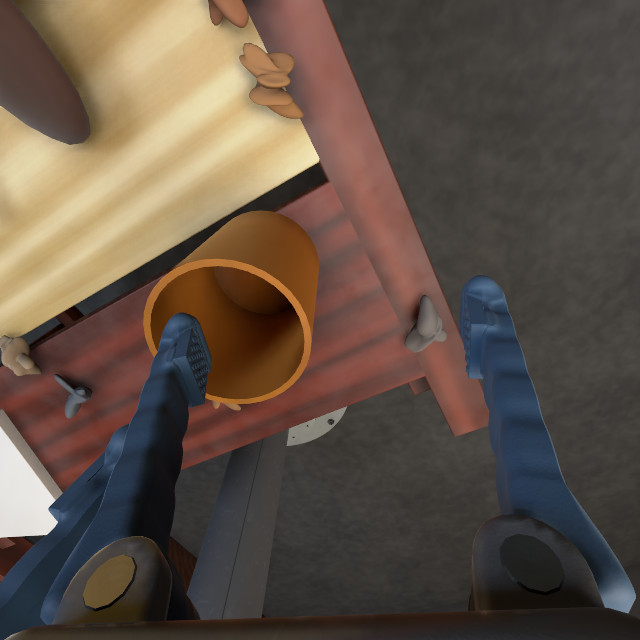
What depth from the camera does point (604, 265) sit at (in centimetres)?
104.5

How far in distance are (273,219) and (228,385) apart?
0.132 m

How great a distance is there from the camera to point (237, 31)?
244 mm

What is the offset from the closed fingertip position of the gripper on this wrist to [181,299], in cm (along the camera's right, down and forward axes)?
(-10.1, -1.6, 7.1)

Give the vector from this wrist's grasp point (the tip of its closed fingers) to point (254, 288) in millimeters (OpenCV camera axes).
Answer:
(-64, -30, 147)

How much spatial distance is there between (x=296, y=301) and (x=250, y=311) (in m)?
0.150

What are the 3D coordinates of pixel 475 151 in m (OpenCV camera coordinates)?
(0.402, -0.436, 0.916)

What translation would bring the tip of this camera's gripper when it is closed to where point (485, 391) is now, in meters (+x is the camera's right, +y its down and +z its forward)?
(0.053, 0.023, -0.054)

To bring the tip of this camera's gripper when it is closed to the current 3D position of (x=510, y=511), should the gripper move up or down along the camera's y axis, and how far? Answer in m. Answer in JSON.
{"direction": "down", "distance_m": 0.039}

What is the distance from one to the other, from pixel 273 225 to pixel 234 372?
111mm

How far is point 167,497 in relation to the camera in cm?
10.1

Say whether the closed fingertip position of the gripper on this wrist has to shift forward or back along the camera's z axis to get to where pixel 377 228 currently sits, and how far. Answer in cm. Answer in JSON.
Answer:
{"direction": "forward", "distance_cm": 12.7}

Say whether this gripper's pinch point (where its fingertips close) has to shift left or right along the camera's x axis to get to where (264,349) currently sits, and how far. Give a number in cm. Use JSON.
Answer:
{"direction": "left", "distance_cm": 4.8}

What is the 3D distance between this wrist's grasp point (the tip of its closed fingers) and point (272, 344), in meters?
0.116

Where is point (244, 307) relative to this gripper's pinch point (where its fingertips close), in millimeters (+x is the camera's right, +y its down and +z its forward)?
(-75, -13, 157)

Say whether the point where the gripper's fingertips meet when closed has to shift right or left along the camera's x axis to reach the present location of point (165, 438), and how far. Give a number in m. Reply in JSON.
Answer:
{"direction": "left", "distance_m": 0.053}

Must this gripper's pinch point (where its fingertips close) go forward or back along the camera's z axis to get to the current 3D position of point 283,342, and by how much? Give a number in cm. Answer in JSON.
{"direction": "forward", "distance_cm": 10.1}

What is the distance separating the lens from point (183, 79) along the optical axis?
25.8 cm

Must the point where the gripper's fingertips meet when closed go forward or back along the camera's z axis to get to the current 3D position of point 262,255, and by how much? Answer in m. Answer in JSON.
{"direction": "forward", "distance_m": 0.027}

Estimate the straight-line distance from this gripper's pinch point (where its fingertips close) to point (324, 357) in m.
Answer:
0.194
